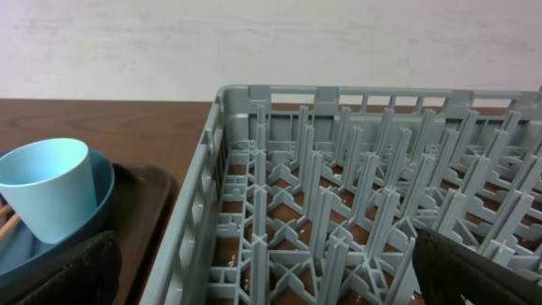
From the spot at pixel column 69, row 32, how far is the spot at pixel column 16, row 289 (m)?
0.622m
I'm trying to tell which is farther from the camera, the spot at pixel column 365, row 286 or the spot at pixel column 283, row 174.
the spot at pixel column 283, row 174
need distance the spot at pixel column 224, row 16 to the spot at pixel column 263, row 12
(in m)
0.068m
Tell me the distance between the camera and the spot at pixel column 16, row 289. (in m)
0.059m
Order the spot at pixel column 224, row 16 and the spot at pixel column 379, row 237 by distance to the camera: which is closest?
the spot at pixel column 379, row 237
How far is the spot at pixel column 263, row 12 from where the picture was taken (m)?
0.525m
